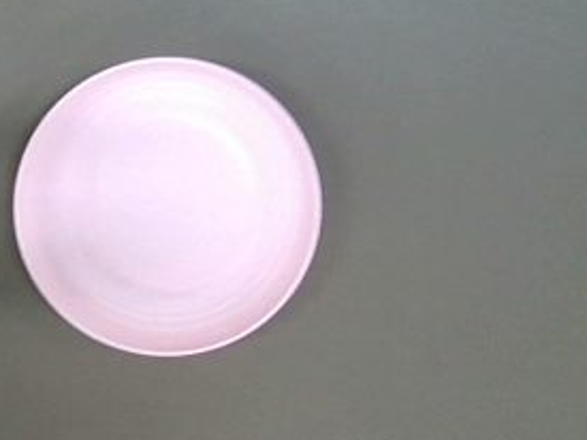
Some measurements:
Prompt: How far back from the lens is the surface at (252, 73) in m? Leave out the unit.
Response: 0.540

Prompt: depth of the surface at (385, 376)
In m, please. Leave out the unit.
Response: 0.602

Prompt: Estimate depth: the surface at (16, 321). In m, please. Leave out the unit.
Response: 0.556

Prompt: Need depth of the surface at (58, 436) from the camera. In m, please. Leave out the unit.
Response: 0.579

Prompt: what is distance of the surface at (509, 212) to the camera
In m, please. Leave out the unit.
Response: 0.588

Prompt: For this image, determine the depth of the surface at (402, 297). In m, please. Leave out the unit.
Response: 0.591

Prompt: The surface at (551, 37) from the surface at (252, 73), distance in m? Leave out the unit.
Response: 0.197

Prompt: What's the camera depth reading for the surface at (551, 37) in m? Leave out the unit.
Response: 0.564

